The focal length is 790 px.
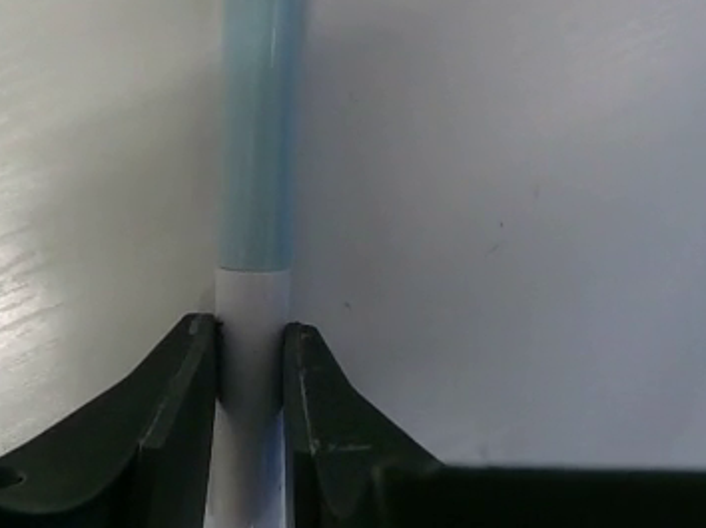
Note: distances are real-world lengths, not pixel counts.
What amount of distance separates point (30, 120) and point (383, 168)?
66 millimetres

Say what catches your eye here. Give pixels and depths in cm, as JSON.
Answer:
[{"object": "blue pencil", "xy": [262, 64], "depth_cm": 13.7}, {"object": "white table", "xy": [597, 64], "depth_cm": 15.9}]

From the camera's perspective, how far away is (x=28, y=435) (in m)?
0.142

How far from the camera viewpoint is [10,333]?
5.47 inches

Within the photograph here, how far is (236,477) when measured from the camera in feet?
0.483

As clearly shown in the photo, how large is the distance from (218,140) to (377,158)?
31mm

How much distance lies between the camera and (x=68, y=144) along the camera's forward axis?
0.136 m

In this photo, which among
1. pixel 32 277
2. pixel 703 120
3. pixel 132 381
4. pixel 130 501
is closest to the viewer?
pixel 130 501

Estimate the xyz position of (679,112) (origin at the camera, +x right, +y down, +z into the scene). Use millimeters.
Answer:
(66, -31, 165)

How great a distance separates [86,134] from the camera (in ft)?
0.449

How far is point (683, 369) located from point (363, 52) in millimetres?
96

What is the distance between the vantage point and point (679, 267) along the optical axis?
6.70 inches

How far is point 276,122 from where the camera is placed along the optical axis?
0.458ft

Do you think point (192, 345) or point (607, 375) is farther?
point (607, 375)

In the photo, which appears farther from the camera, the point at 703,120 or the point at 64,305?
the point at 703,120

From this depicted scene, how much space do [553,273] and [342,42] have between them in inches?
2.49

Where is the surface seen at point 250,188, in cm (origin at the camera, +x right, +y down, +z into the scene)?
(-1.9, -1.4, 14.0)

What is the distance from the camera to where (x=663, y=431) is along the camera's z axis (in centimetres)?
17.5
